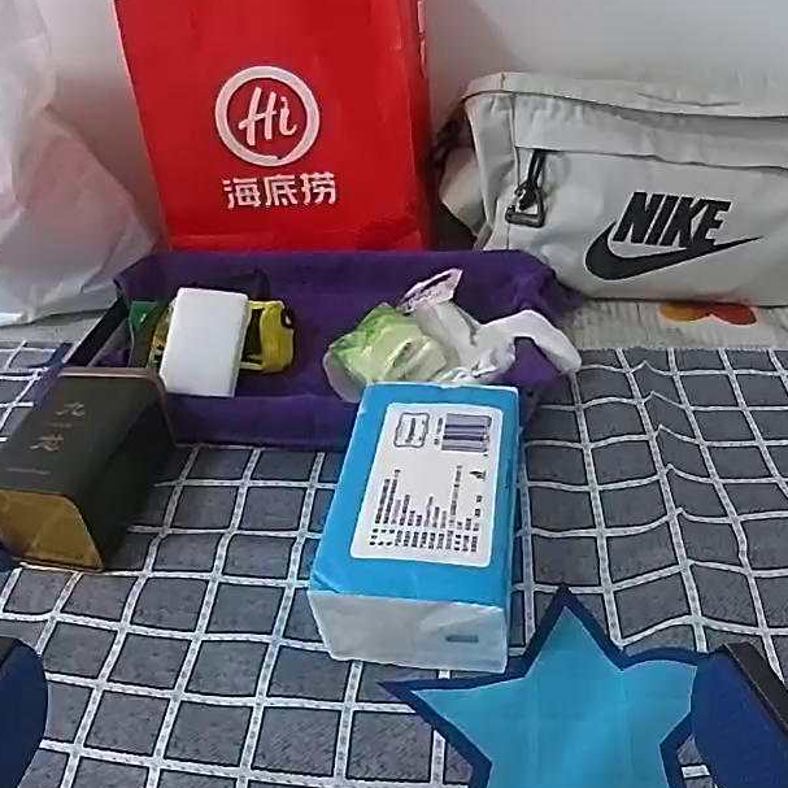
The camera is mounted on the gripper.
**Question:** The blue star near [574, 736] never gets reached by a sideways scan starting at the image centre if the scan goes which way, left or right?
**Answer:** left

**Question:** If only the right half of the picture were blacked out, would the blue star be mostly blacked out too?
**Answer:** yes

**Question:** With y pointing up, when moving the mouse from the blue star to the blue tissue pack, is the vertical offset positive or negative?
**Answer:** positive

